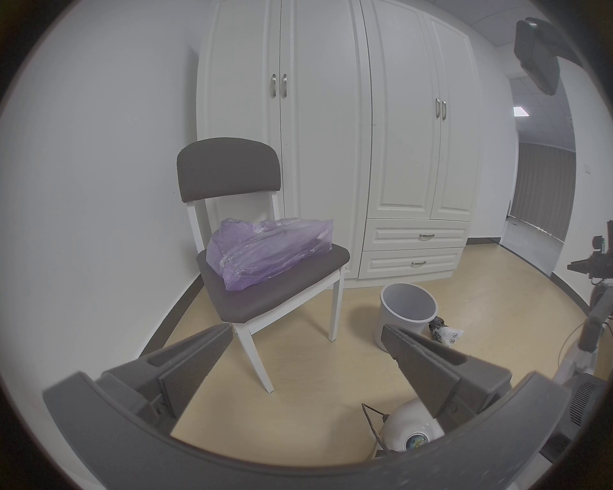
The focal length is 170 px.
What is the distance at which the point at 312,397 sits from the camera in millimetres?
443

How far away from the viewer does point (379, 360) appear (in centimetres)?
55.1

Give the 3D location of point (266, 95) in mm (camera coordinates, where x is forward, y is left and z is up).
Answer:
(539, 170, 638)

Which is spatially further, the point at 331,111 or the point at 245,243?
the point at 331,111

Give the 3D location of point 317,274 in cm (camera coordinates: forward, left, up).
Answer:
(38.8, -2.7, -6.9)

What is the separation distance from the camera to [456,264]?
933 mm

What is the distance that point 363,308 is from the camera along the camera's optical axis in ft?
2.728

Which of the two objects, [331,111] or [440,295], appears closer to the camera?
[331,111]

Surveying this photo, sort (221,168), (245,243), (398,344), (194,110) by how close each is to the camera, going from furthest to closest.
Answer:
(194,110), (221,168), (245,243), (398,344)

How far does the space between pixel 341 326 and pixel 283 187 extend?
27.60 inches

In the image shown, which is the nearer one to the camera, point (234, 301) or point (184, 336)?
point (234, 301)

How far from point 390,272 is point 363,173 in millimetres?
608

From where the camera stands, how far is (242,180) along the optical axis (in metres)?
0.552

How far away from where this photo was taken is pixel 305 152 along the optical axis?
655 millimetres

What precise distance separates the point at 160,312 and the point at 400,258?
1313mm

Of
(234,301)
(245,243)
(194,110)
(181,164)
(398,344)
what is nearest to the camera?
(398,344)

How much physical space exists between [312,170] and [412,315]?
78.3 centimetres

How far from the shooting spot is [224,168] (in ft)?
1.625

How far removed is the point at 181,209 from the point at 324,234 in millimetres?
869

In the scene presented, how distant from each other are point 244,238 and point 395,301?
0.679 meters

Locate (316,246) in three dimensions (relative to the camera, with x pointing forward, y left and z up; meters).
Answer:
(0.437, -0.026, -0.002)

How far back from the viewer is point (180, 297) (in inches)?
29.79

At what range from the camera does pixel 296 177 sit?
701 millimetres
